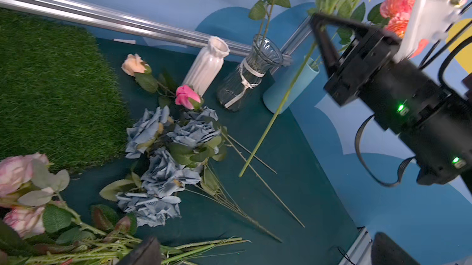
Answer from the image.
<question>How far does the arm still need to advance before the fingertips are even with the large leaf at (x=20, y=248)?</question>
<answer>approximately 8.4 cm</answer>
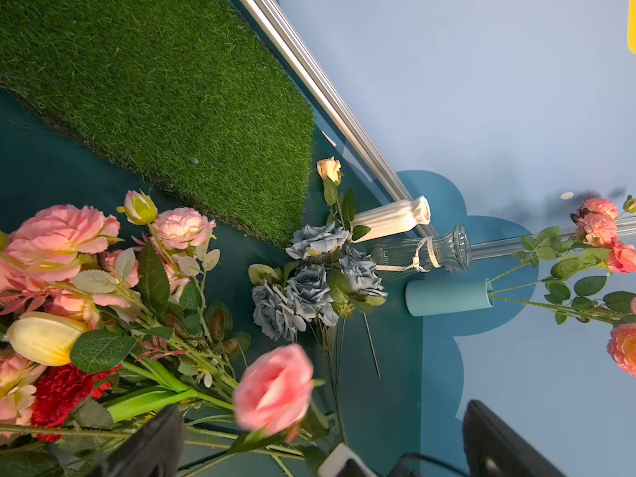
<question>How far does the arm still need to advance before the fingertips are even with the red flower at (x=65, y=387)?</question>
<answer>approximately 8.2 cm</answer>
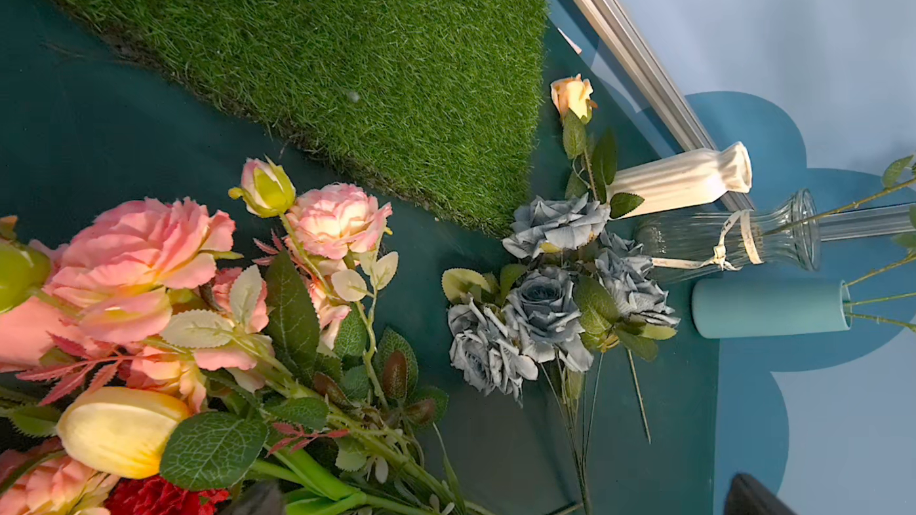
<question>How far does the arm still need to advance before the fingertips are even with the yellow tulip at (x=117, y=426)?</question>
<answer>approximately 6.4 cm</answer>
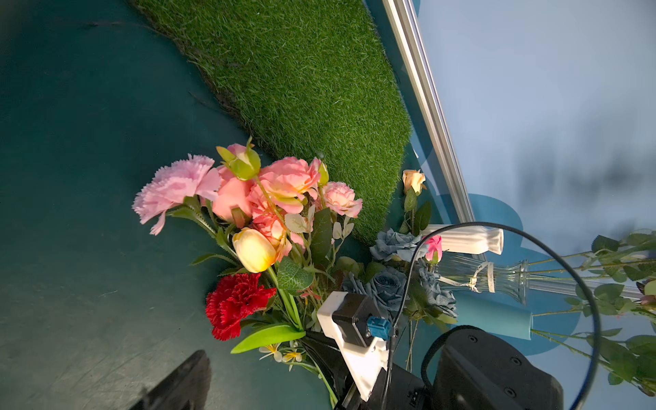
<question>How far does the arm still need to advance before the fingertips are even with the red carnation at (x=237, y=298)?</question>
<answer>approximately 10.2 cm</answer>
